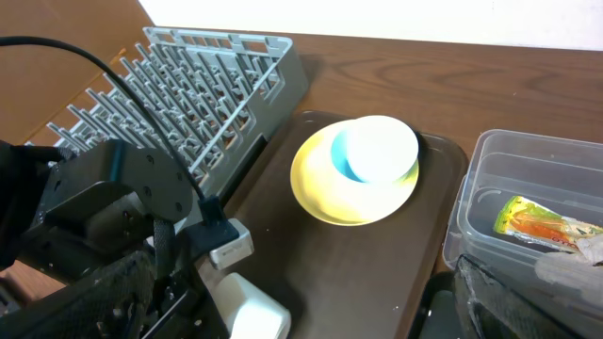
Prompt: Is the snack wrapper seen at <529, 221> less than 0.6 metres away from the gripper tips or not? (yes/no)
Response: Yes

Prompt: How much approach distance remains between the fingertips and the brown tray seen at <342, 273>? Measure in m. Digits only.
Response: 0.222

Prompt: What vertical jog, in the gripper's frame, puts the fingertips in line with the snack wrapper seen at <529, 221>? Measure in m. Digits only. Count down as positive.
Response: 0.122

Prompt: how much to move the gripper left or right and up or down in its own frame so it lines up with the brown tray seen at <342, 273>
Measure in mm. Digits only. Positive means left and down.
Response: [-53, 208]

